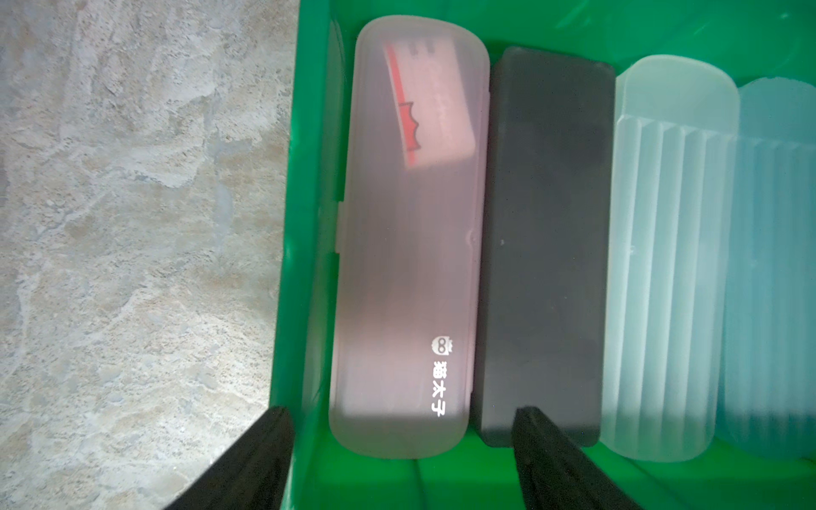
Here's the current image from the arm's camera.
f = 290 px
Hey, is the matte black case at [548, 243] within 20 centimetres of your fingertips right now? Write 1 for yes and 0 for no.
1
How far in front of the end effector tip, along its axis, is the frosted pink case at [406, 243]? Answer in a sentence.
To be level with the frosted pink case at [406, 243], the gripper must still advance 7.1 centimetres.
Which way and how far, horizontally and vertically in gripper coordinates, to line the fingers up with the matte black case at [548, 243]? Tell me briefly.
It's 7.5 centimetres to the right and 2.7 centimetres up.
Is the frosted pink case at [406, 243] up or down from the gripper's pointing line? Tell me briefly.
You'd move up.
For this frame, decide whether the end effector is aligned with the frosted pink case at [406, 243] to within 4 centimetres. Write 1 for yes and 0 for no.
1
